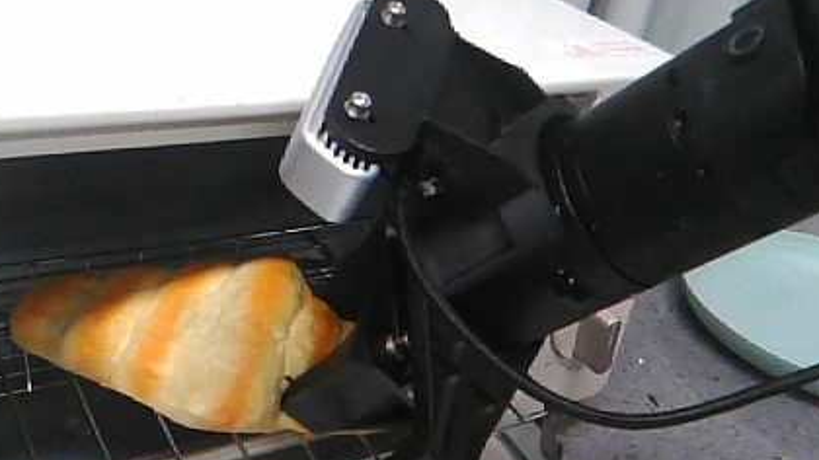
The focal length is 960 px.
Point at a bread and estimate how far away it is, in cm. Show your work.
Position in the image: (205, 340)
Endpoints: (176, 270), (183, 423)
Apparent span = sqrt((183 - 176)**2 + (423 - 270)**2) = 153 px
Physical span ~ 5.8 cm
Distance = focal length * physical span / apparent span = 960 * 5.8 / 153 = 36.4 cm
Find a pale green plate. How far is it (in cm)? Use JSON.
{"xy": [794, 301], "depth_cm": 65.7}
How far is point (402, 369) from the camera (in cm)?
31.5
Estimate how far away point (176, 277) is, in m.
0.357
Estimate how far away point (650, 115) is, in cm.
25.4
